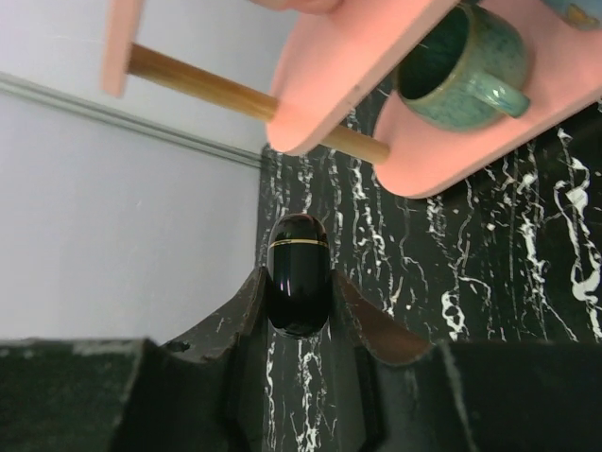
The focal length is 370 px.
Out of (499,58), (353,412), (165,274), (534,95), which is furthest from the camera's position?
(165,274)

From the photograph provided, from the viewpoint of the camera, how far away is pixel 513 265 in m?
0.341

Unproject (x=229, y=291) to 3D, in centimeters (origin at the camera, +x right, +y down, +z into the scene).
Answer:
(-17.1, 15.7, 88.3)

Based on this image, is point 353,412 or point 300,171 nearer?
point 353,412

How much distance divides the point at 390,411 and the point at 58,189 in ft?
2.932

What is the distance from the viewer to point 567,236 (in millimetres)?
307

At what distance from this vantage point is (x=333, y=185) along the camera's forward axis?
0.653 metres

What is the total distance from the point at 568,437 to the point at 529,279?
352 millimetres

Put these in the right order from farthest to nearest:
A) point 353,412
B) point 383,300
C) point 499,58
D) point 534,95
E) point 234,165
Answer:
point 234,165 > point 383,300 > point 534,95 > point 499,58 > point 353,412

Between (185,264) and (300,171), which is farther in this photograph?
(185,264)

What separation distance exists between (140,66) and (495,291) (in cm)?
39.8

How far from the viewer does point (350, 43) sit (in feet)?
0.986

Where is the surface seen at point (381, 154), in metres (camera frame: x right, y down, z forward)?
(0.105, -0.093, 0.484)

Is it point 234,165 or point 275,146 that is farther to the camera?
point 234,165

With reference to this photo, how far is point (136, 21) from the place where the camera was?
0.234 meters

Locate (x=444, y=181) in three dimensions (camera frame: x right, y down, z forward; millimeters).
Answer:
(156, -49, 401)

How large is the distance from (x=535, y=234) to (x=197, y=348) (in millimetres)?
346

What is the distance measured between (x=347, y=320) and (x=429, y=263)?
0.365m

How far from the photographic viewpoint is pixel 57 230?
0.747m

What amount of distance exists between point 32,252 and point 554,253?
840 mm

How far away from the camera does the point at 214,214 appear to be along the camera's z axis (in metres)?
0.929

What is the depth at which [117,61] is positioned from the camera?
10.13 inches

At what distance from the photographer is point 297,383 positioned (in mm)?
623
